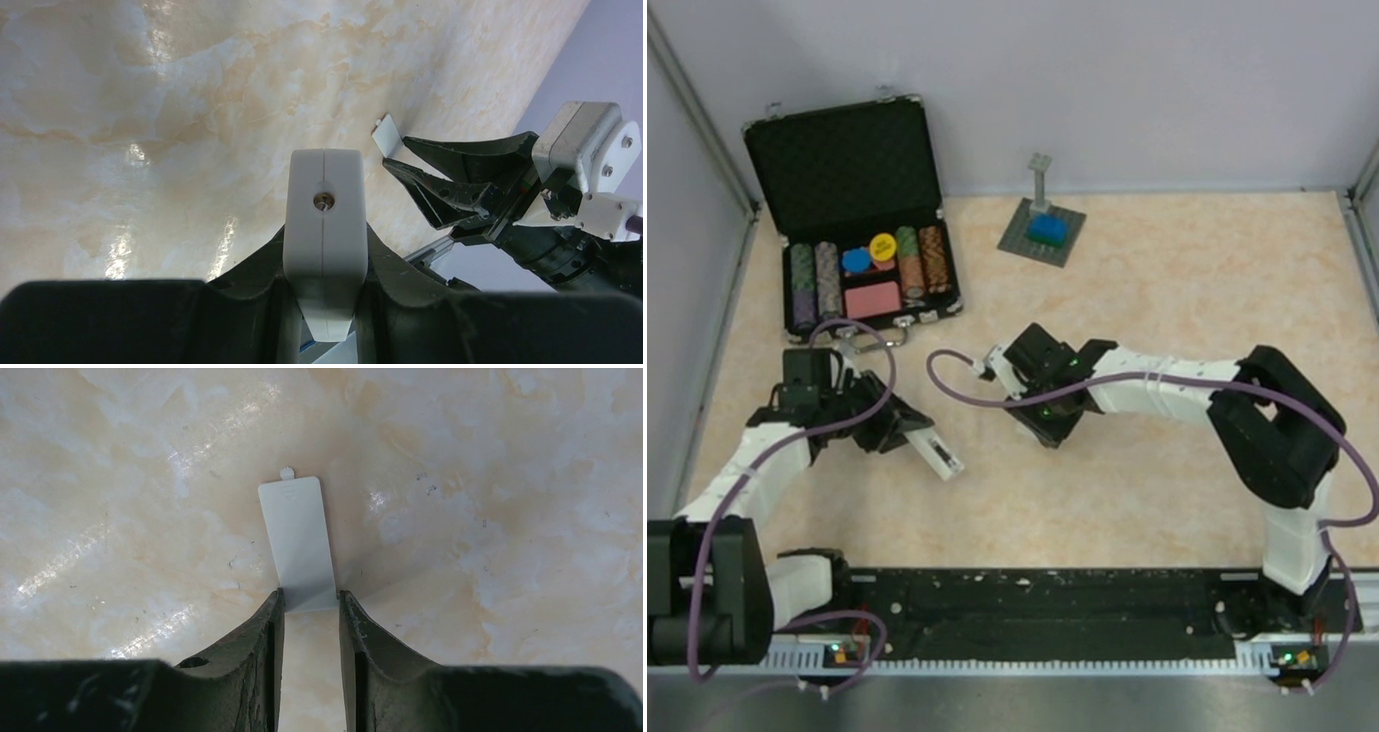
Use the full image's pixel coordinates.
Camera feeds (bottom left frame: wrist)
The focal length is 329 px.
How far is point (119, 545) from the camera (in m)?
0.139
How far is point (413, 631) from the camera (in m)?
0.161
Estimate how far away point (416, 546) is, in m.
0.140
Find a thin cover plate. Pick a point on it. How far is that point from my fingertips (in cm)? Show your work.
Where the fingertips would meet: at (313, 598), depth ≈ 14.9 cm
Thin cover plate: at (296, 535), depth ≈ 13.6 cm
Ahead = object depth − fingertip depth = 13.6 − 14.9 = -1.3 cm
Right of the fingertips ≈ -0.7 cm
Down from the fingertips ≈ -2.7 cm
Distance = √(ahead² + right² + down²) = √((-1.3)² + (-0.7)² + (-2.7)²) = 3.1 cm
